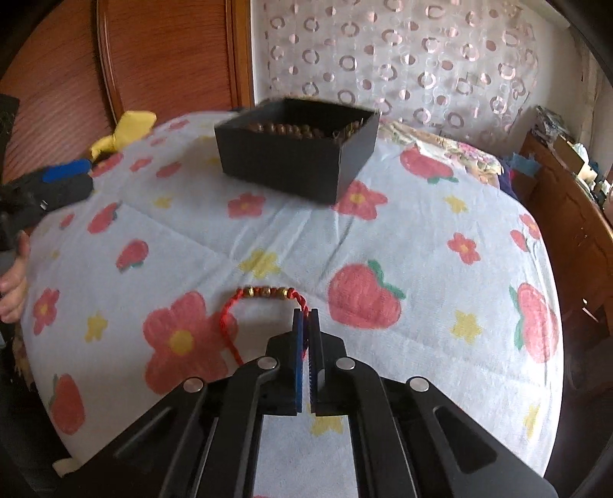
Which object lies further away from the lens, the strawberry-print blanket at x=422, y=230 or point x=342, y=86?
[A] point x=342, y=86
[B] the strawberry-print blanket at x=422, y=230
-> [A]
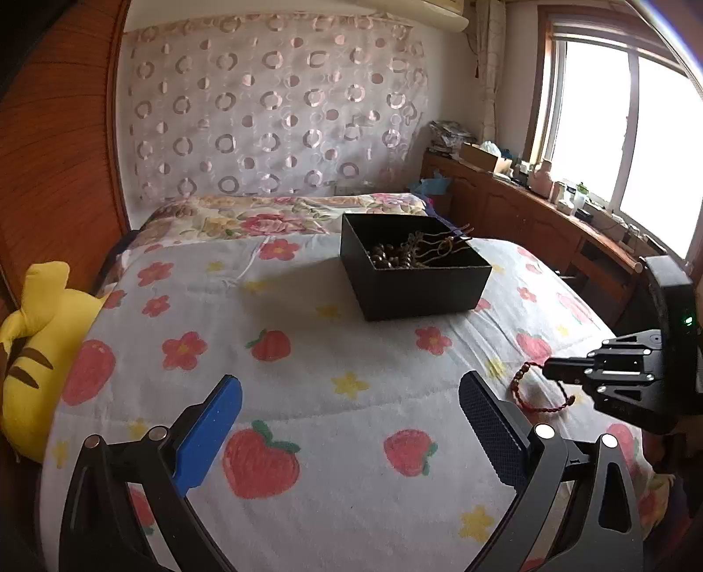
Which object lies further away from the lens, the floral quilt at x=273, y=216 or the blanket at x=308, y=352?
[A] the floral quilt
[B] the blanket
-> [A]
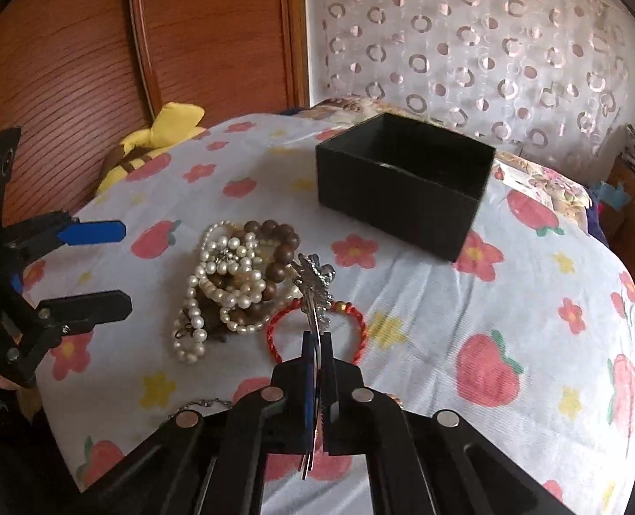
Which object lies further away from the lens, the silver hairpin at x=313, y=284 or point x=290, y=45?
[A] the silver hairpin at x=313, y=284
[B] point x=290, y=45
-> [B]
